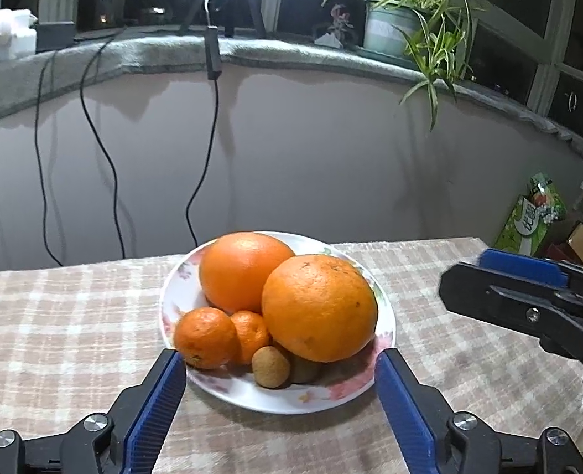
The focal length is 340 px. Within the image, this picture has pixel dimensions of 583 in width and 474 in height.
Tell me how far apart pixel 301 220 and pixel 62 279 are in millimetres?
387

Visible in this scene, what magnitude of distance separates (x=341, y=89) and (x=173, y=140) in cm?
24.4

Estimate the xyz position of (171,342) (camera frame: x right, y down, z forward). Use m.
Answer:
(-0.077, 0.067, 0.201)

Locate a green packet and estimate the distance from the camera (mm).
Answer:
(531, 221), 680 mm

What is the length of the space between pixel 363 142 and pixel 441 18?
24.1 cm

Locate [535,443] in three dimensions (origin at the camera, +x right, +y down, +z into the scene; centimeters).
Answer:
(6.6, 5.2, 6.0)

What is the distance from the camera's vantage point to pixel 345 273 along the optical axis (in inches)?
7.67

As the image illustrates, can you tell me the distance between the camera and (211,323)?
186 millimetres

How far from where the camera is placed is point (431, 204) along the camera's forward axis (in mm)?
642

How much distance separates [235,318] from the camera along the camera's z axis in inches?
8.69

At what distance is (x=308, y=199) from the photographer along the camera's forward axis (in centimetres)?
54.7

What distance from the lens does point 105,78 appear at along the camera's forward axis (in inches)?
13.14

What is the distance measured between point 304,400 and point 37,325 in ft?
0.730

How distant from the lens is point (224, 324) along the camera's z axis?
191 millimetres

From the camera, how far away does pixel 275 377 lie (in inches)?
7.73

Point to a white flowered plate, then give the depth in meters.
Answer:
(345, 393), 0.193 meters

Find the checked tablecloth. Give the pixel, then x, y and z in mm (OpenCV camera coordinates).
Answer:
[11,340], at (-228, 79, 197)

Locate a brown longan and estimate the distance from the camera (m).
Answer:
(271, 366), 0.196 m

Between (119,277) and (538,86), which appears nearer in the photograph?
(119,277)

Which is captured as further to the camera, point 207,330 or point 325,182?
point 325,182

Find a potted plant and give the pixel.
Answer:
(404,25)

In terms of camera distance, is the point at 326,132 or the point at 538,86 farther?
the point at 538,86
